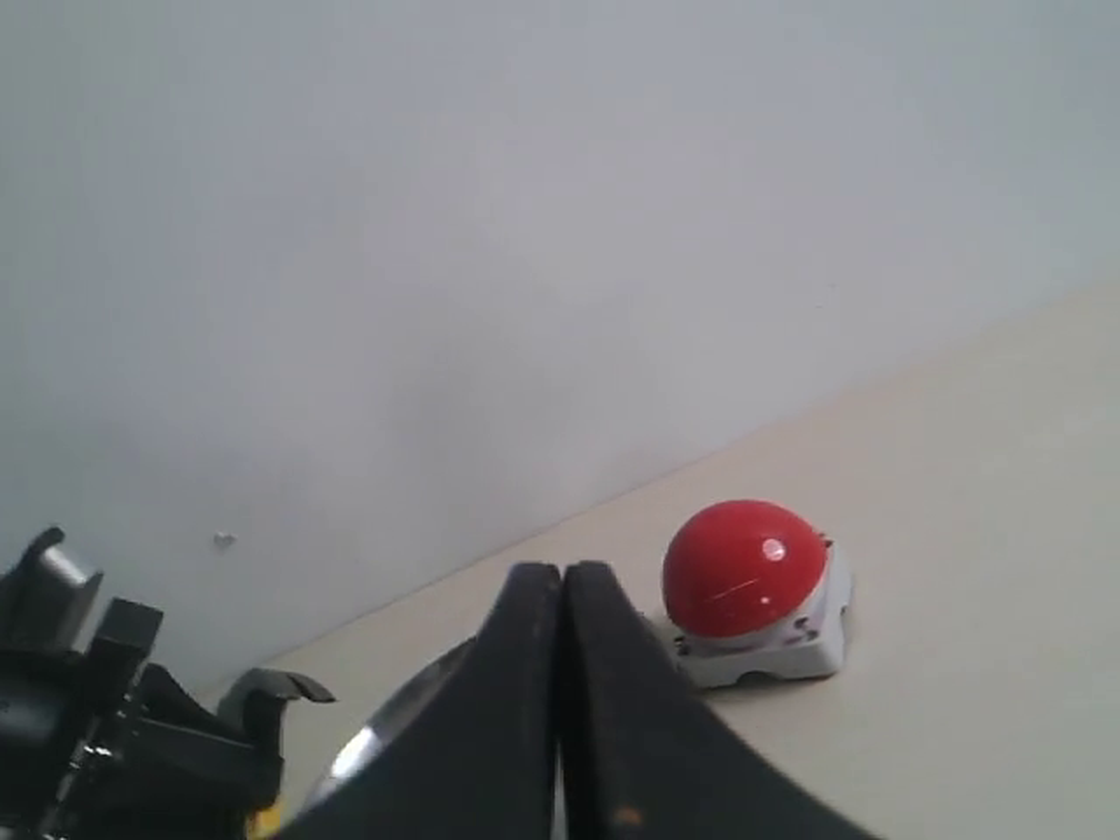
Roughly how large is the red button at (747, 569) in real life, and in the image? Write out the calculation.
Real span ≈ 8.3 cm
Edge pixels: (664, 569), (823, 569)
Span in the image = 823 - 664 = 159 px
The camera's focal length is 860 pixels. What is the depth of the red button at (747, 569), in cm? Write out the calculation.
Depth = focal length × real span / span in the image = 860 × 8.3 / 159 = 44.9 cm
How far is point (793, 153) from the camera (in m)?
0.627
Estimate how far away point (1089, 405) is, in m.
0.526
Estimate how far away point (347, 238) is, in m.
0.670
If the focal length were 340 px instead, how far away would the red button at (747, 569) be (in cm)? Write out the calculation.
Depth = focal length × real span / span in the image = 340 × 8.3 / 159 = 17.7 cm
